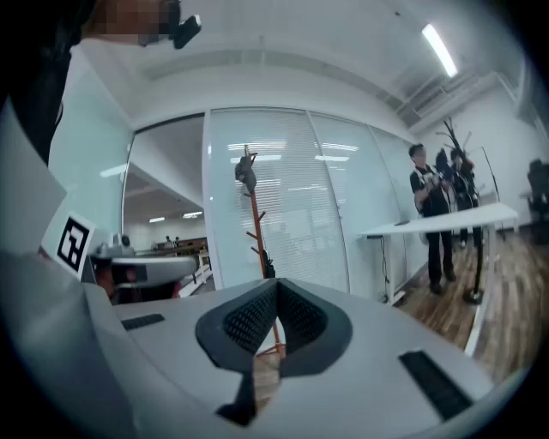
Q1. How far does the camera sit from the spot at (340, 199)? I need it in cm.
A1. 110.3 centimetres.

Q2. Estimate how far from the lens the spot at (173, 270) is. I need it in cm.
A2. 11.5 centimetres.

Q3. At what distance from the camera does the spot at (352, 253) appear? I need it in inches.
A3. 41.1 inches.

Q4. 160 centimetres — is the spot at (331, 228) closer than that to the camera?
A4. Yes.

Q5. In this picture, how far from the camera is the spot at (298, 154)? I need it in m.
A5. 1.108 metres.

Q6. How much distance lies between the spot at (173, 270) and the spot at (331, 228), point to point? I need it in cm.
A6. 110.0 centimetres.

